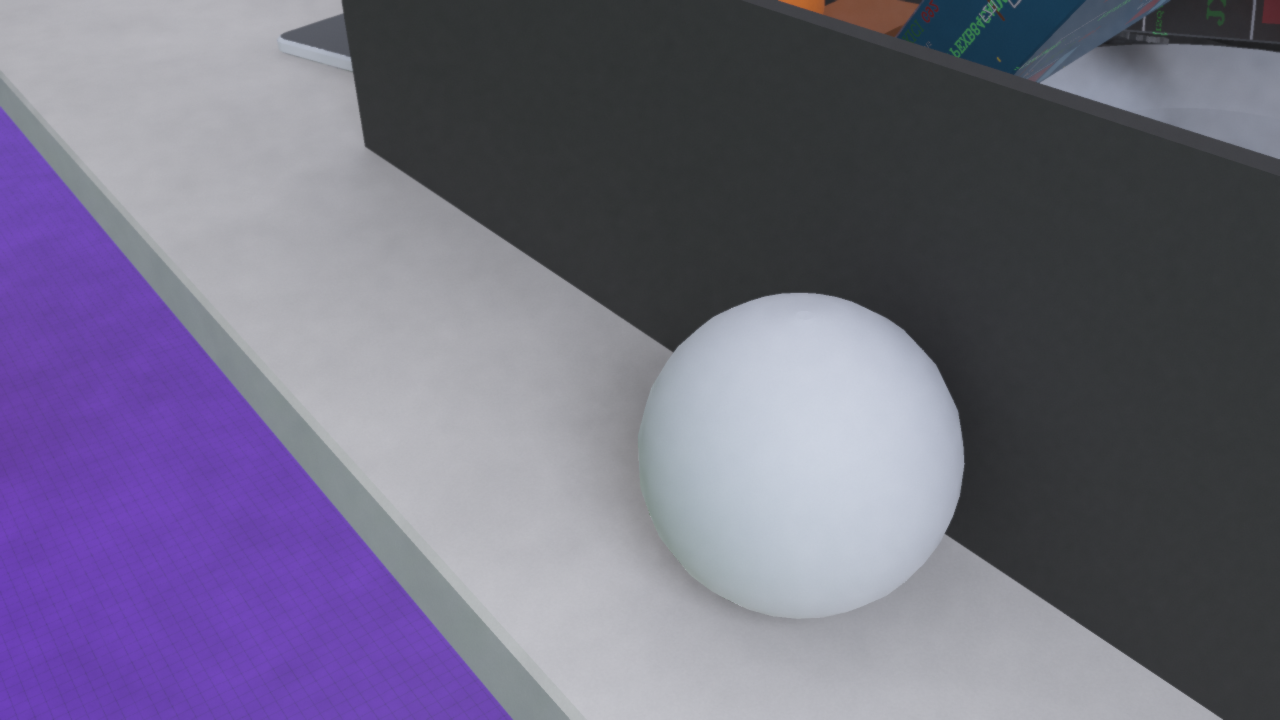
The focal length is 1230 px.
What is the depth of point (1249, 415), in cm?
23.2
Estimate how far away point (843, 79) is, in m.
0.289
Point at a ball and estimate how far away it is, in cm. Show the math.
Location: (800, 455)
Opposite edges: (736, 306), (864, 604)
Apparent size = √((864 − 736)² + (604 − 306)²) = 324 px
Actual size ≈ 7.1 cm
Distance = focal length × actual size ÷ apparent size = 1230 × 7.1 ÷ 324 = 27.0 cm
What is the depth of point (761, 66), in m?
0.312
